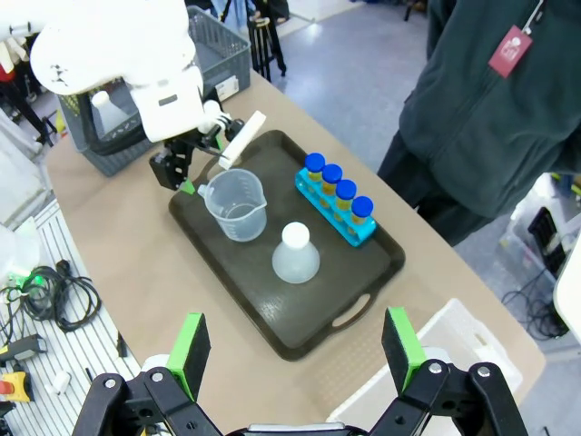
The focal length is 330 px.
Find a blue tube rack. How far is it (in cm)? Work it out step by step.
Pixel: (310, 188)
Endpoints: (300, 170), (368, 237)
Apparent span = √((368 - 300)² + (237 - 170)²) = 95 px
Physical span ≈ 17.4 cm
Distance from the camera = focal length · physical span / apparent span = 330 · 17.4 / 95 = 60.4 cm
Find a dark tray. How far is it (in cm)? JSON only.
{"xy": [293, 315], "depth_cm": 55.6}
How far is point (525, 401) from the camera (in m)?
1.195
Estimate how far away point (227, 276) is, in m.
0.582
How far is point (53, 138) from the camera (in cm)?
175.7
